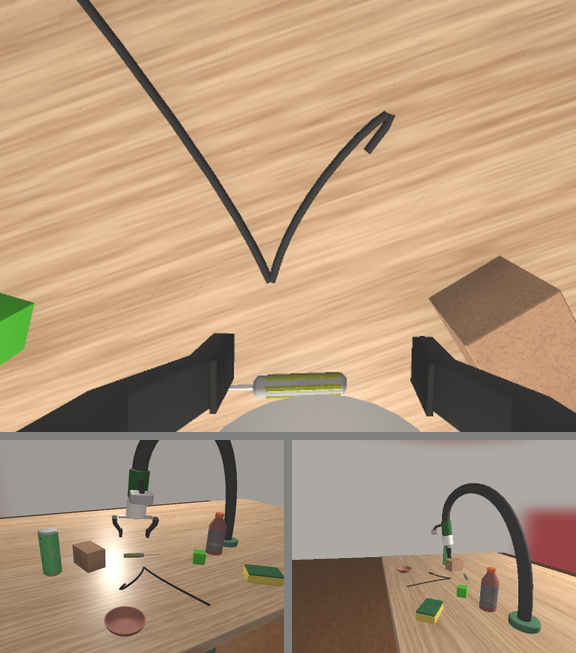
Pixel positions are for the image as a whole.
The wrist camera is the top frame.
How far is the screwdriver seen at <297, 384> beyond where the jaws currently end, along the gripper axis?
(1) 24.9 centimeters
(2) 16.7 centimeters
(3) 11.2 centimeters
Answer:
(3) 11.2 centimeters
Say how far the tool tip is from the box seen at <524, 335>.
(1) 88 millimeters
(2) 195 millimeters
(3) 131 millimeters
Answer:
(3) 131 millimeters
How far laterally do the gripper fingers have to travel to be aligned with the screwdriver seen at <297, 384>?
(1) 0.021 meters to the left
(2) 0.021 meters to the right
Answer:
(1) 0.021 meters to the left
